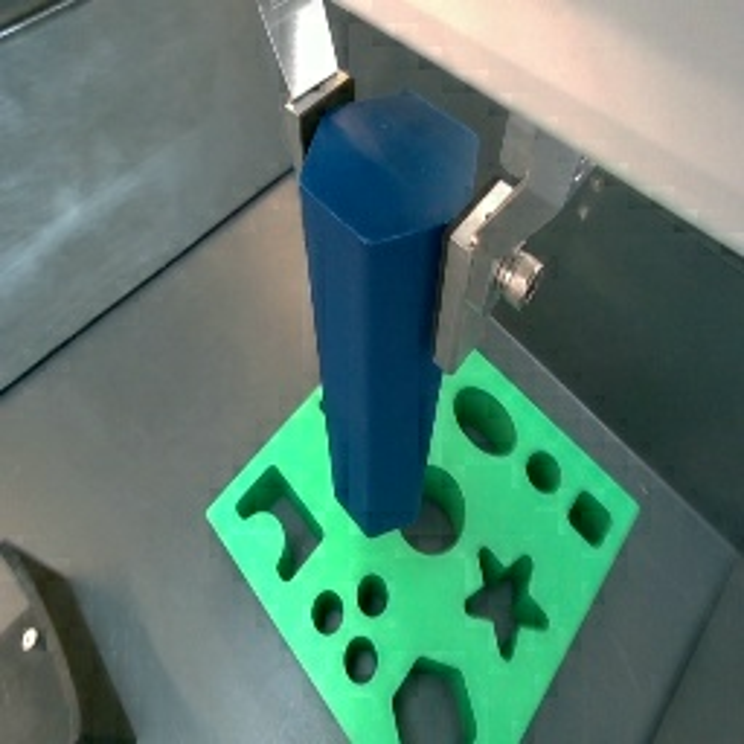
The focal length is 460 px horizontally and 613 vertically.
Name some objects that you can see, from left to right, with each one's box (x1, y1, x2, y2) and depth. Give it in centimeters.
- black plastic part: [0, 543, 137, 744], 32.2 cm
- green shape sorter board: [206, 352, 636, 744], 34.1 cm

